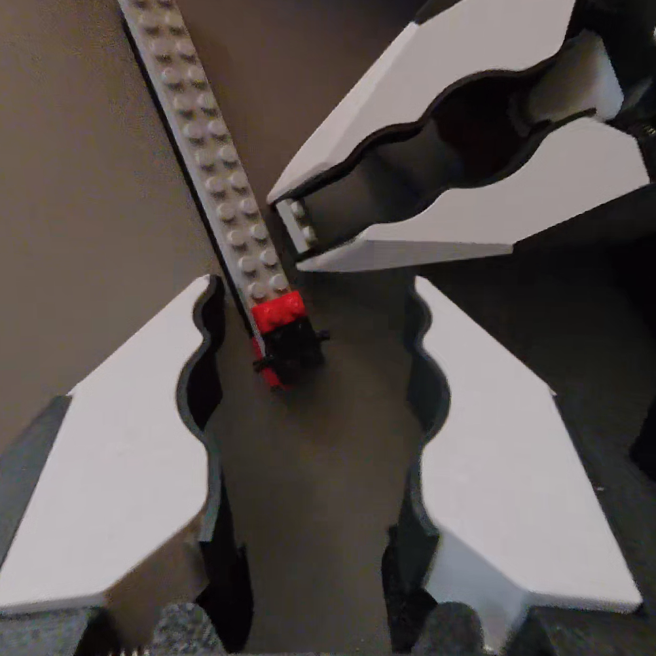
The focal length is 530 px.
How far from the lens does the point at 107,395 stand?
92 mm

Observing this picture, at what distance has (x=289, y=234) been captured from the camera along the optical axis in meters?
0.172

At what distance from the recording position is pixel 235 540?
14.3cm

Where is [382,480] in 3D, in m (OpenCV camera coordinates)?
(0.019, 0.052, 0.179)

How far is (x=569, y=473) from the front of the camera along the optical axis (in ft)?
0.257

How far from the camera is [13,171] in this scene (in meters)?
0.126

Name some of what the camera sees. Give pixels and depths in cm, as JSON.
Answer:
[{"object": "long grey plate", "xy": [202, 146], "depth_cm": 15.2}]

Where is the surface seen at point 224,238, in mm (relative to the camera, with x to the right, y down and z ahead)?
(-29, -25, 151)

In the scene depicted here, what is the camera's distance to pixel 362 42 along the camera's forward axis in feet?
0.699

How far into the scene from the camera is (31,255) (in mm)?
126

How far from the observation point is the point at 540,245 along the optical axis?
0.152 m

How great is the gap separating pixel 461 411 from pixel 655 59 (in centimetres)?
11.9
